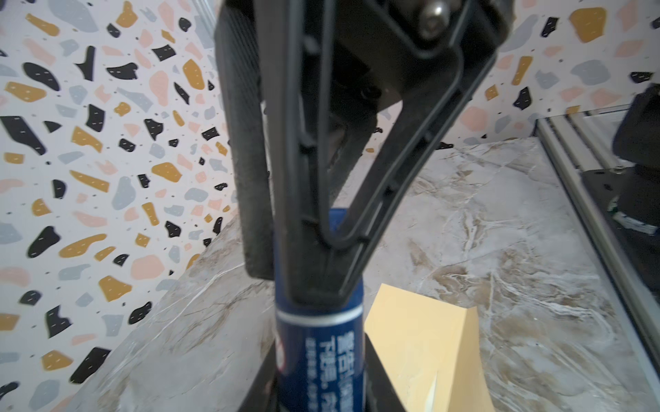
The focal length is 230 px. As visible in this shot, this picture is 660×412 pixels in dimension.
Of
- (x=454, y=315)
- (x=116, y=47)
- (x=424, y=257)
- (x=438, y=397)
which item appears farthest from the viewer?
(x=116, y=47)

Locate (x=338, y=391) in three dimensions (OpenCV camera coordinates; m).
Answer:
(0.003, 0.043, 0.061)

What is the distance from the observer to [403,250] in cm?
37.7

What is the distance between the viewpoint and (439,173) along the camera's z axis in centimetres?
49.1

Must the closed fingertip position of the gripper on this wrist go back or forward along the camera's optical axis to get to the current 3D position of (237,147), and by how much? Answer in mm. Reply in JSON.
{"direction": "back", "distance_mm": 28}

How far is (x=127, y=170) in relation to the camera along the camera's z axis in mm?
476

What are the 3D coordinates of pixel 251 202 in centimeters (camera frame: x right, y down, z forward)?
(-2.1, -0.4, 6.7)

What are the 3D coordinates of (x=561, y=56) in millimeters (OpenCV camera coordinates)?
(448, -287, 440)

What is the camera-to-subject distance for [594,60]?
1.406 ft

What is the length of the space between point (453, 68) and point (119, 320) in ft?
2.12

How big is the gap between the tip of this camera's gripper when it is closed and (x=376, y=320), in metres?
0.24

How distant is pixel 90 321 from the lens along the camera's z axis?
426 mm

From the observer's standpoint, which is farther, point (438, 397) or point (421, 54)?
point (438, 397)

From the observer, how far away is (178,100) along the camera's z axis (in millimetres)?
563

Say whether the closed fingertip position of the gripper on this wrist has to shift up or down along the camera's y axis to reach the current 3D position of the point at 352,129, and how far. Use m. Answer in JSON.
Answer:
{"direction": "up", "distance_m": 0.084}

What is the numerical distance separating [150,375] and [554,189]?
69.6cm

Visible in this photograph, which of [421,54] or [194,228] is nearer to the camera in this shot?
[421,54]

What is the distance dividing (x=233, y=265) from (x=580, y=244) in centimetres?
56.7

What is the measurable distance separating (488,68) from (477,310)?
0.29 meters

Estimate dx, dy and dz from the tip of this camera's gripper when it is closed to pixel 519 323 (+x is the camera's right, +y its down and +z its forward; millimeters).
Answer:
(214, 58, 158)

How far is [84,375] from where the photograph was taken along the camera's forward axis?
41.6 cm

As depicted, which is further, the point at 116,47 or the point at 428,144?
the point at 116,47

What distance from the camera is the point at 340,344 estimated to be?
0.194ft

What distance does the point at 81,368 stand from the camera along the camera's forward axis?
0.41m

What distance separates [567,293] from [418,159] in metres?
0.33

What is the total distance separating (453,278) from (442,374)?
0.12 metres

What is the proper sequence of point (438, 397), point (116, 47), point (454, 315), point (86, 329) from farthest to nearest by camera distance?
1. point (116, 47)
2. point (86, 329)
3. point (454, 315)
4. point (438, 397)
